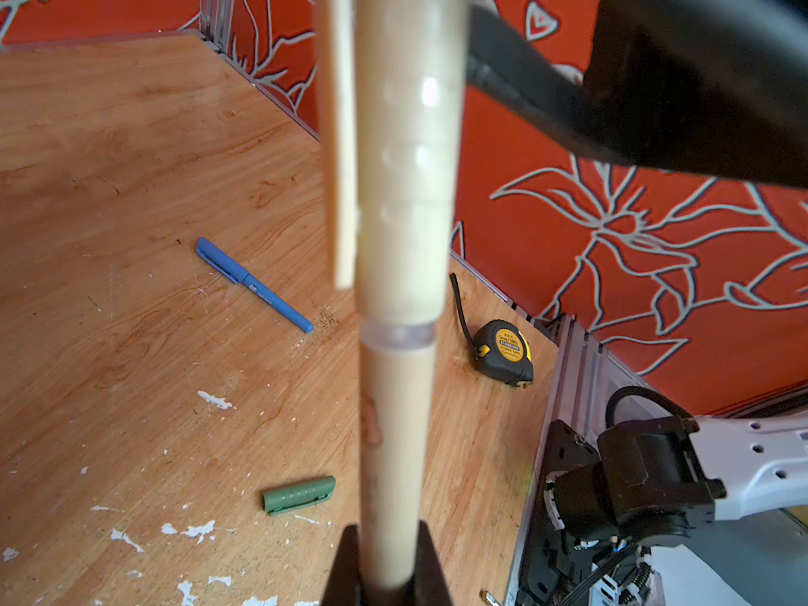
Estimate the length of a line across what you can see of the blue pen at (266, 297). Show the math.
Actual size: about 13.6 cm
Opposite edges: (197, 243), (310, 331)
Apparent size = sqrt((310 - 197)^2 + (331 - 243)^2) = 143 px
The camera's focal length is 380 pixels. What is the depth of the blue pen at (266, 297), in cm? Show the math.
Distance = focal length * actual size / apparent size = 380 * 13.6 / 143 = 36.1 cm
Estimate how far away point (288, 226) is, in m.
0.454
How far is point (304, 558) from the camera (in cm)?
28.2
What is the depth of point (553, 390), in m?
0.513
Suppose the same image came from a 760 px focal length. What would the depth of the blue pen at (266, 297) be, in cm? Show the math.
Distance = focal length * actual size / apparent size = 760 * 13.6 / 143 = 72.3 cm
